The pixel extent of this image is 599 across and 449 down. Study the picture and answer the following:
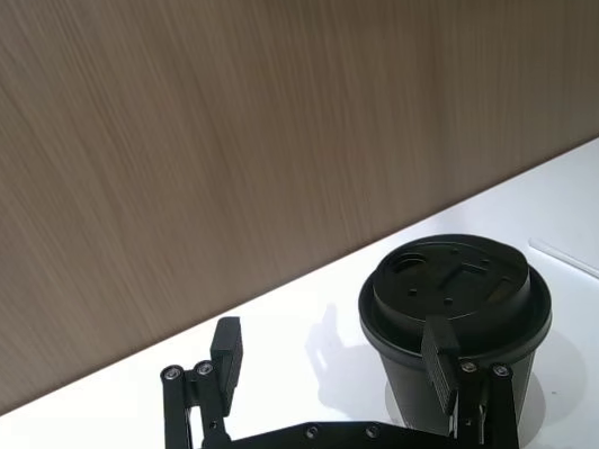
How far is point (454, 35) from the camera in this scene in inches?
15.51

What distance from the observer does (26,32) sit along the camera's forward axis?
0.274 metres

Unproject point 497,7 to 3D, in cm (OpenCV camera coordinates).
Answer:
(18.1, -19.8, 40.1)

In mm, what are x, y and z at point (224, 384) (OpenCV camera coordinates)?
(-25, 54, 148)

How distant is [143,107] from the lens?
1.036 feet

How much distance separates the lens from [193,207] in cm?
35.6

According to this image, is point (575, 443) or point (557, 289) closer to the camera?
point (575, 443)

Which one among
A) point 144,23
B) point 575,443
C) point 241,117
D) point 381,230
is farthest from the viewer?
point 381,230

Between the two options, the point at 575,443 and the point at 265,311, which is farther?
the point at 265,311

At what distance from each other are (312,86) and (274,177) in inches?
3.14

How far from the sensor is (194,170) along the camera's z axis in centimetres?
34.6

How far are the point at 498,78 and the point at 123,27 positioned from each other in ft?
1.118

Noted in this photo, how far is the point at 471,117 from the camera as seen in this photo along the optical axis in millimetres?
438

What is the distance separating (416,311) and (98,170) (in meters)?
0.244

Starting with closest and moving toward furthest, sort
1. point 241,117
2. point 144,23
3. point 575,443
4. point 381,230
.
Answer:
point 575,443
point 144,23
point 241,117
point 381,230

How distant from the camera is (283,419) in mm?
286

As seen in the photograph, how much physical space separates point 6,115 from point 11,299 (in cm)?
13.2

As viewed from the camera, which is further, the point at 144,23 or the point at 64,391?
the point at 64,391

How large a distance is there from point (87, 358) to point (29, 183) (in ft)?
0.496

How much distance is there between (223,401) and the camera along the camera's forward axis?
0.472ft

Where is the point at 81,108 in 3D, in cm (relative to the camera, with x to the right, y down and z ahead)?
(-14.4, -7.7, 30.0)

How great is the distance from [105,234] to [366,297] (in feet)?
0.713

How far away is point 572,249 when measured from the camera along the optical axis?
14.34 inches
